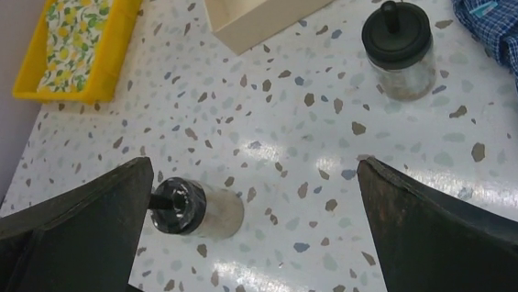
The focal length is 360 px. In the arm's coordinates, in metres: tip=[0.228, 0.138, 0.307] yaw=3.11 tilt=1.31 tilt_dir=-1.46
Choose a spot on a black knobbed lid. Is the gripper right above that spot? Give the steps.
Black knobbed lid: pixel (397, 36)
Going straight down, the gripper lands at: (384, 229)
Error right in the picture ≈ 0.054 m
Error up in the picture ≈ 0.161 m
Picture right, in the arm's axes = (cos(yaw), sin(yaw)) = (cos(3.11), sin(3.11)) = (-1.000, 0.032)
Picture up, in the arm's axes = (-sin(yaw), cos(yaw)) = (-0.032, -1.000)
Move = error right × picture right + error up × picture up = 0.054 × (-1.000, 0.032) + 0.161 × (-0.032, -1.000) = (-0.059, -0.159) m
Target = tip + move = (0.228, 0.138) + (-0.059, -0.159) = (0.169, -0.021) m
Distance to move = √((-0.059)² + (-0.159)²) = 0.170 m
Lined up (within 0.02 m)? 0.170 ≥ 0.02, so no
